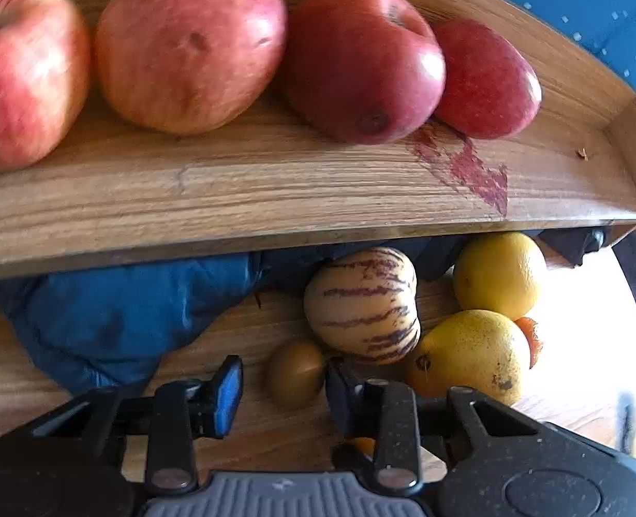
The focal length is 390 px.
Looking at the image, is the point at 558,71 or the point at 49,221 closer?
the point at 49,221

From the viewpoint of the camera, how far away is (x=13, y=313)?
11.9 cm

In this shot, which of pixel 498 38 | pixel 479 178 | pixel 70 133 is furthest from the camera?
pixel 479 178

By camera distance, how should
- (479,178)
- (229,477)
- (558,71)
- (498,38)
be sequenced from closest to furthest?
(229,477) → (498,38) → (479,178) → (558,71)

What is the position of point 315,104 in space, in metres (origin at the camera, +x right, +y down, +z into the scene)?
(0.000, -0.057, 0.134)

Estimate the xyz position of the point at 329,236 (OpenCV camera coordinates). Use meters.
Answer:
(0.004, -0.008, 0.139)

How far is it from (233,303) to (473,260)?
0.128 meters

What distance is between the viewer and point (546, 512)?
46mm

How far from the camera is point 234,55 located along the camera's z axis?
0.098 metres

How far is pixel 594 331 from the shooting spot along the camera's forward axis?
266 millimetres

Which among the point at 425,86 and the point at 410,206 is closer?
the point at 425,86

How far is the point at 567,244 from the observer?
0.282m

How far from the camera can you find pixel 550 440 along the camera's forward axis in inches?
2.56

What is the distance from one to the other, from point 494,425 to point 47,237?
0.455ft

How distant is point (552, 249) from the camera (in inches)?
11.40

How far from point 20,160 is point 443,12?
204 mm

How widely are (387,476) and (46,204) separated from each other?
0.123 metres

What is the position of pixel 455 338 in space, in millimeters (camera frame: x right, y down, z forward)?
(61, 35, 159)

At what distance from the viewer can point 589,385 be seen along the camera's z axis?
237 mm

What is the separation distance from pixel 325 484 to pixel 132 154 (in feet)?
0.385

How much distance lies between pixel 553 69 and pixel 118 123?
0.285 meters

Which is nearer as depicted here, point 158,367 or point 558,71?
point 158,367

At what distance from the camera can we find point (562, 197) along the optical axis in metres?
0.209
